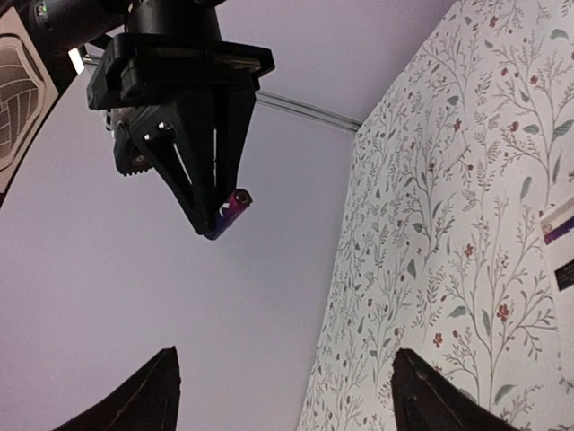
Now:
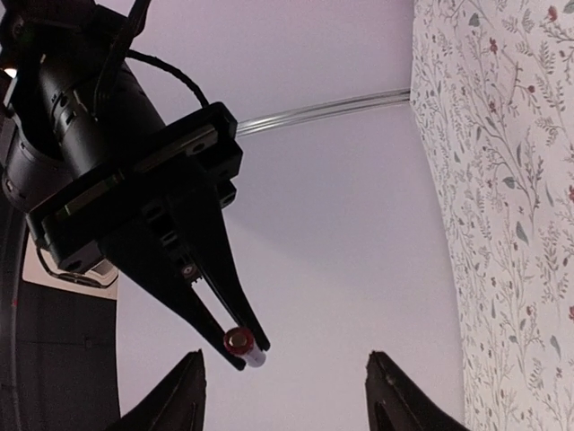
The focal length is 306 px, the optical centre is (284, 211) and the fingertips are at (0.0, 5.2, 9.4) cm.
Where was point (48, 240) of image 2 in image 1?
[132, 64]
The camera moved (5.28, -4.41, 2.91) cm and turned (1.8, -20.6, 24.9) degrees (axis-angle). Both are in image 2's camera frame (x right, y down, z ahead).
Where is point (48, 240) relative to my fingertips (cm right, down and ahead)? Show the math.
In image 1: (132, 64)
Lens distortion: too large to triangulate
Depth ≈ 9.2 cm
Right of the camera ≈ -8.9 cm
Down from the camera ≈ 1.1 cm
From the fingertips = (right, down, depth) - fingertips = (-8.9, 1.1, 9.2) - (0.0, 5.2, 9.4) = (-8.9, -4.1, -0.2) cm
Would closing now pinch that exact spot? no
